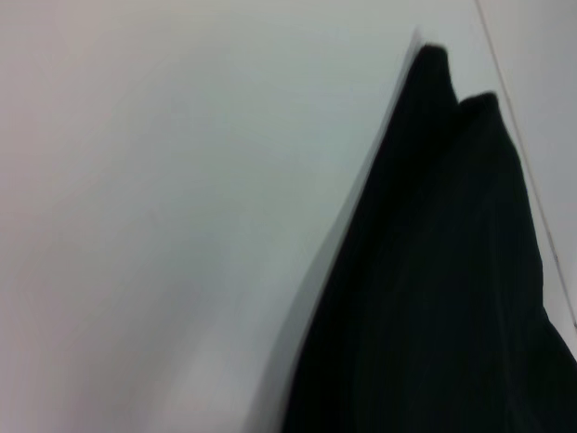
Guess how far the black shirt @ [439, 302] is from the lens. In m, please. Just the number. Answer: 0.224
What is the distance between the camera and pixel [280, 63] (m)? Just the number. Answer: 0.176
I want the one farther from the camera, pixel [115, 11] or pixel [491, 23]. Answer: pixel [491, 23]
